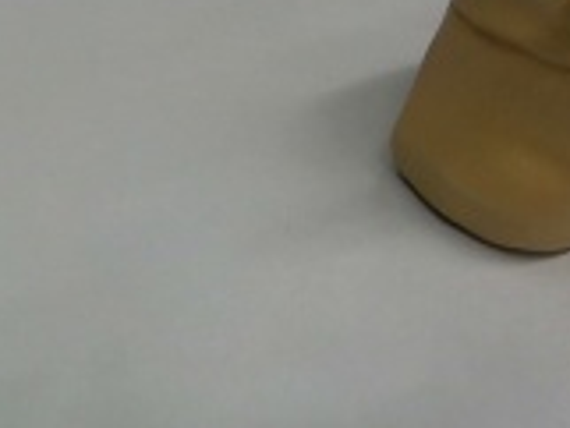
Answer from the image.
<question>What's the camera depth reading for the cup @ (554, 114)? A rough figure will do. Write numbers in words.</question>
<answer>twenty-one centimetres</answer>
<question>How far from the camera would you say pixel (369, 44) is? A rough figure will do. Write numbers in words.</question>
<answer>thirty-two centimetres</answer>
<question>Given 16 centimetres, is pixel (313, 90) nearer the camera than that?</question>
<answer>no</answer>
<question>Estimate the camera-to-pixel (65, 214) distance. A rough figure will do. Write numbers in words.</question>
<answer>twenty-three centimetres</answer>
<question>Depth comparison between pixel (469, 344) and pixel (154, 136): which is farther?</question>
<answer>pixel (154, 136)</answer>
